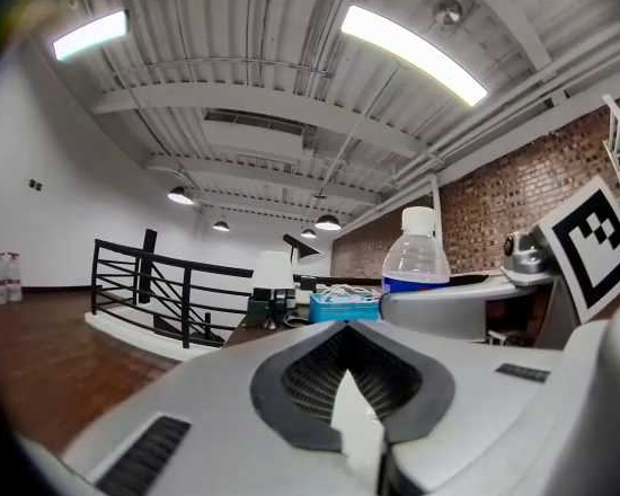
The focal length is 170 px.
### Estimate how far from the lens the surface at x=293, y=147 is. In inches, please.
approximately 81.0 in

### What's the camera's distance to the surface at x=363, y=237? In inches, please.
approximately 157.7 in

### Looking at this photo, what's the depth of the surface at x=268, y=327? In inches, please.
approximately 29.9 in

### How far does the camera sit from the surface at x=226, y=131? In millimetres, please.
approximately 1836 mm

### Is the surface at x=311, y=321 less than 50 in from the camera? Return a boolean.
true

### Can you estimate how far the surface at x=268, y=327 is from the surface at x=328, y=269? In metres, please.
approximately 4.719 m

